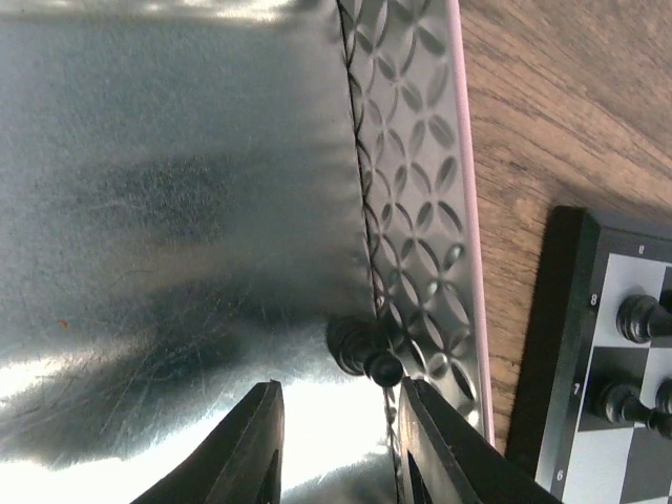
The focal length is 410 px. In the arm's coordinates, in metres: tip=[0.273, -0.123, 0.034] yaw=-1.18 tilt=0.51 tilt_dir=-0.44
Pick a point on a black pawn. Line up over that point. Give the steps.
Black pawn: pixel (643, 320)
Going straight down, the gripper lands at: (311, 370)
Error right in the image ~ 0.114 m
Error up in the image ~ 0.007 m
Image right, in the arm's axes = (cos(yaw), sin(yaw)) = (cos(-1.18), sin(-1.18)) = (0.381, -0.925)
Image up, in the arm's axes = (-sin(yaw), cos(yaw)) = (0.925, 0.381)
Move = error right * image right + error up * image up = 0.114 * (0.381, -0.925) + 0.007 * (0.925, 0.381) = (0.050, -0.103) m
Target = tip + move = (0.273, -0.123) + (0.050, -0.103) = (0.323, -0.226) m
Distance to move = sqrt(0.050**2 + (-0.103)**2) = 0.114 m
Already lined up (within 0.02 m)? 0.114 >= 0.02, so no
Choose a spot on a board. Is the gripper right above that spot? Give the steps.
Board: pixel (601, 257)
Going straight down, the gripper lands at: (311, 370)
Error right in the image ~ 0.099 m
Error up in the image ~ 0.028 m
Image right, in the arm's axes = (cos(yaw), sin(yaw)) = (cos(-1.18), sin(-1.18)) = (0.381, -0.925)
Image up, in the arm's axes = (-sin(yaw), cos(yaw)) = (0.925, 0.381)
Move = error right * image right + error up * image up = 0.099 * (0.381, -0.925) + 0.028 * (0.925, 0.381) = (0.064, -0.081) m
Target = tip + move = (0.273, -0.123) + (0.064, -0.081) = (0.337, -0.204) m
Distance to move = sqrt(0.064**2 + (-0.081)**2) = 0.103 m
Lined up (within 0.02 m)? 0.103 >= 0.02, so no
